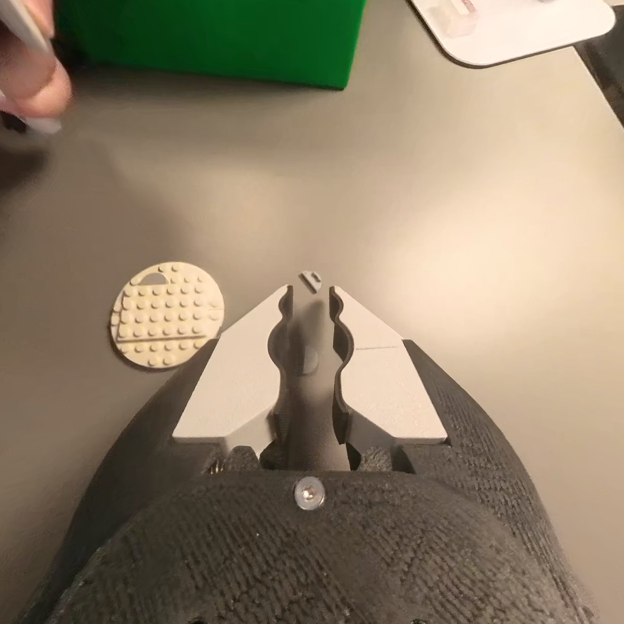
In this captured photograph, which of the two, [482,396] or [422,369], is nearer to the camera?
[422,369]

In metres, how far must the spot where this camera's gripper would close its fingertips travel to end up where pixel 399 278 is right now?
0.06

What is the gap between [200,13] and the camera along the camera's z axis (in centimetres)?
16.3

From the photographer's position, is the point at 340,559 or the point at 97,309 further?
the point at 97,309

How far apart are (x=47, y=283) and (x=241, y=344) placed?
0.15 meters

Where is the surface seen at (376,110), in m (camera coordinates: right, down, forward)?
(0.050, -0.156, 0.202)

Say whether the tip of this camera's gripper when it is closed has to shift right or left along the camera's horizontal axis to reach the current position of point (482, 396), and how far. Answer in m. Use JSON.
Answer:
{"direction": "right", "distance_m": 0.099}

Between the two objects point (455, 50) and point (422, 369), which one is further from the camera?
point (455, 50)

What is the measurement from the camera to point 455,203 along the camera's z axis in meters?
0.18

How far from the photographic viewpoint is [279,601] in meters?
0.04

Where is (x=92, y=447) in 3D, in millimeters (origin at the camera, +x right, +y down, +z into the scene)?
(-116, 72, 138)

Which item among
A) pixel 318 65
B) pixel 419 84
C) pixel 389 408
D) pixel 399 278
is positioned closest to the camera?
pixel 389 408

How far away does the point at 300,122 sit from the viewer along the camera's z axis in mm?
197

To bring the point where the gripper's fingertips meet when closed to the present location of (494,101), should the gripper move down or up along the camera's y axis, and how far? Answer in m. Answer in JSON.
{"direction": "up", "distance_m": 0.153}

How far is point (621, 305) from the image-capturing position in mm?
167

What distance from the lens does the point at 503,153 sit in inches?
7.69

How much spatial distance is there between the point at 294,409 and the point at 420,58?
0.29 metres

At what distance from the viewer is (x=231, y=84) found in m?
0.20

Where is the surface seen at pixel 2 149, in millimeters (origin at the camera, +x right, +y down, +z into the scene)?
(-215, -113, 182)

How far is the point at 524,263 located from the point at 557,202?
0.192 feet

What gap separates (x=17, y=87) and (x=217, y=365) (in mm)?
151

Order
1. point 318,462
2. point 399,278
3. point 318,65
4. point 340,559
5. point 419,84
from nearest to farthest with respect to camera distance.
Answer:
point 340,559 < point 318,462 < point 399,278 < point 318,65 < point 419,84

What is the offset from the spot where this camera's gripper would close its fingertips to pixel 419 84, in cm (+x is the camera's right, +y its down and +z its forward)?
(8.6, -17.0, 5.7)

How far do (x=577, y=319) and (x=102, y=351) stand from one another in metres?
0.29

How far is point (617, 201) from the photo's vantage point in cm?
18.7

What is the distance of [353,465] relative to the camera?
0.457 feet

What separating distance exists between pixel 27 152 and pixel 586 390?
39.2cm
